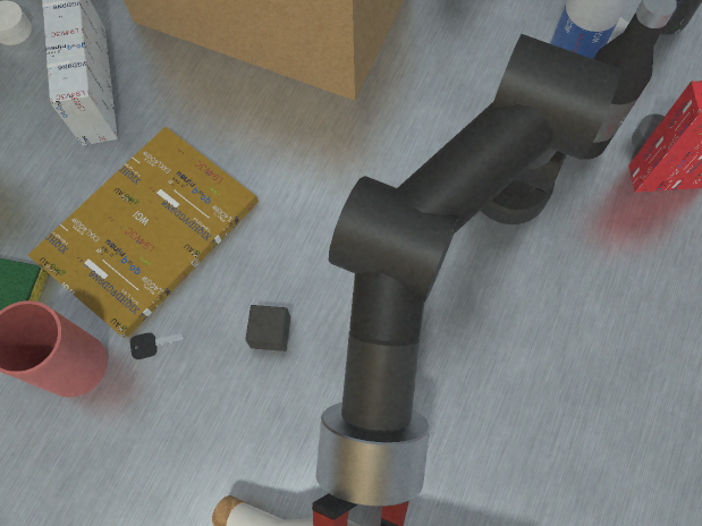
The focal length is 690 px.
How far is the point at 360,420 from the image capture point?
1.635 ft

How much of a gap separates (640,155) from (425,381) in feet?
1.161

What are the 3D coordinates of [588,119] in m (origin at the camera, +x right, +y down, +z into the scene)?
(0.162, -0.098, 0.462)

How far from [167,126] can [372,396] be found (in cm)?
48.1

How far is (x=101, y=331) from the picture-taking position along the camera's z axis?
0.740m

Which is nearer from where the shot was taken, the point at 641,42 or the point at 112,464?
the point at 641,42

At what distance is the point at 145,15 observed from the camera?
85.4 cm

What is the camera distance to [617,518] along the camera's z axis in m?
0.661

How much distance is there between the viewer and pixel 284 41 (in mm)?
784

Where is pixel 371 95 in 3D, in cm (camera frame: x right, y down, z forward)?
(2.5, -20.4, 83.7)

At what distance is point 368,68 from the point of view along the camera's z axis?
0.837 m

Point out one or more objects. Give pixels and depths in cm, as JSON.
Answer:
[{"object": "book", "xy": [144, 231], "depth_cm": 76.2}, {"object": "cylinder", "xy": [7, 23], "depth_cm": 85.0}, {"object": "key", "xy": [150, 344], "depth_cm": 73.1}]

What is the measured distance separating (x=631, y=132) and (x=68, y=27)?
0.654 m

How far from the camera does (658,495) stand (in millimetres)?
667

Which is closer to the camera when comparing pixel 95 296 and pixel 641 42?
pixel 641 42

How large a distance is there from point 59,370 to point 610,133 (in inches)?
24.13

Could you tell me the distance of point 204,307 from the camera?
0.747m
